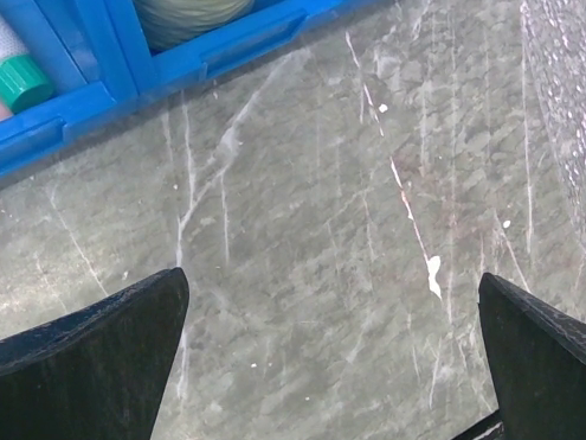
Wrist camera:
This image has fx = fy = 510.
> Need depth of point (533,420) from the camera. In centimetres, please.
10.0 cm
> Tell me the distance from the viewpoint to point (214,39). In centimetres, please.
29.6 cm
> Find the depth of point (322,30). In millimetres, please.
379 mm
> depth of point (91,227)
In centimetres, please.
32.1 cm
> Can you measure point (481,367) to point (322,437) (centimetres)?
13.9 cm
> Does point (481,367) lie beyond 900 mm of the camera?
no
